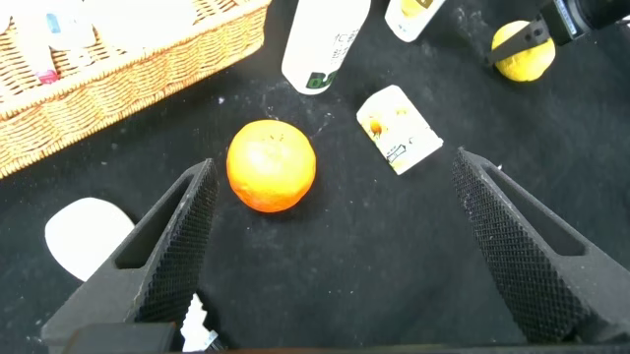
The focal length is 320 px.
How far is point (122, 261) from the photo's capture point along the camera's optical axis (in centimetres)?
7.6

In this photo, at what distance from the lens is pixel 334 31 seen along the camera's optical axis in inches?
10.40

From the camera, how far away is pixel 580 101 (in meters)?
0.458

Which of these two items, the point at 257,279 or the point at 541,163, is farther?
the point at 541,163

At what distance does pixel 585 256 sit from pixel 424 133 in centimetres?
24.8

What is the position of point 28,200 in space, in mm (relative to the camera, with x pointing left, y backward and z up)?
(216, -242, -19)

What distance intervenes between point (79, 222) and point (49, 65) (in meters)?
0.143

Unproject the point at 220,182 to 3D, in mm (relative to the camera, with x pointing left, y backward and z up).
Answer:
(79, -286, -6)

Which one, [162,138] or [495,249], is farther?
[162,138]

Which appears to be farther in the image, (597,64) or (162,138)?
(597,64)

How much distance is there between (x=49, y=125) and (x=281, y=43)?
23.2 centimetres

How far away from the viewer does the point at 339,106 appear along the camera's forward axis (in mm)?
348

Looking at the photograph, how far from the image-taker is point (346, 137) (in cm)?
33.6

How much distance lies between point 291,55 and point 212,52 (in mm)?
76

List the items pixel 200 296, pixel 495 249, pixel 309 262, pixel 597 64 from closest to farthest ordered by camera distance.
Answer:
pixel 495 249 < pixel 200 296 < pixel 309 262 < pixel 597 64

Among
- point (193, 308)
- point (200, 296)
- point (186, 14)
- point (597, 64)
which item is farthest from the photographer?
point (597, 64)

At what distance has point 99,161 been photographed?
26.5 centimetres

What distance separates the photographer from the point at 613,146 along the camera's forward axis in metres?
0.443

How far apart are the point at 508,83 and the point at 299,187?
1.199 ft

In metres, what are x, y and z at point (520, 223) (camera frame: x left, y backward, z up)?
(-0.059, -0.088, -0.013)

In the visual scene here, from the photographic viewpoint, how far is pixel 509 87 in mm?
431

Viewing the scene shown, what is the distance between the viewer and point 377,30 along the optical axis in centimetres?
40.5

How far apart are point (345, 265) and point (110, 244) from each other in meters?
0.186
